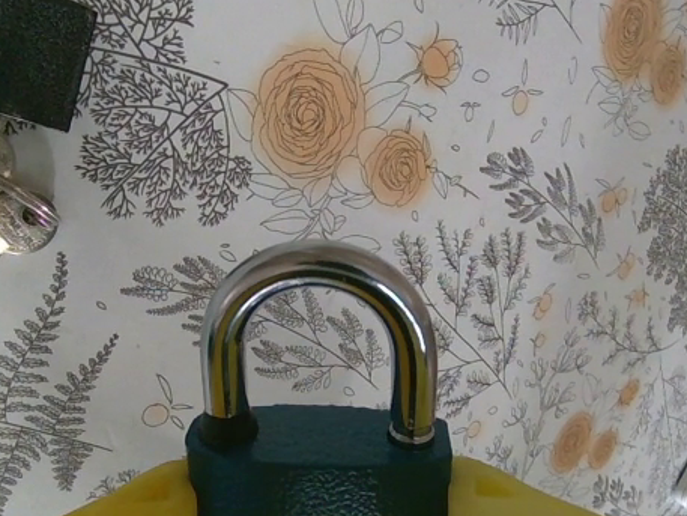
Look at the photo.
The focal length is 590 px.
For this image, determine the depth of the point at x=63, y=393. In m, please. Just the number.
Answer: 0.158
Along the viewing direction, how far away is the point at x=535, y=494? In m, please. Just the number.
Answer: 0.078
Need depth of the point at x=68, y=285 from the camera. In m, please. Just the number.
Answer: 0.152
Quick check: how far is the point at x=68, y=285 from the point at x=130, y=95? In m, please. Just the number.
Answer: 0.052
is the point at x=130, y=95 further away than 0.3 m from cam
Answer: Nope.
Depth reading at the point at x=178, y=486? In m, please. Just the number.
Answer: 0.081
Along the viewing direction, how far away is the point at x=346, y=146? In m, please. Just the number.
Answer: 0.194
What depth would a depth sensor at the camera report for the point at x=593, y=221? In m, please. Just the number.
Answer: 0.291
